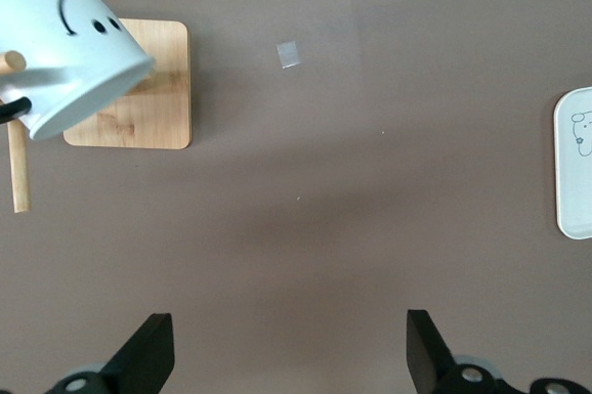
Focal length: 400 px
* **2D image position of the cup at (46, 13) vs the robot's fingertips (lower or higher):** higher
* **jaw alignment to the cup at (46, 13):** 5.8in to the left, 5.8in up
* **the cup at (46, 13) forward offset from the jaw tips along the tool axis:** 3.1in
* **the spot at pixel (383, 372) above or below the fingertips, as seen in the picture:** below
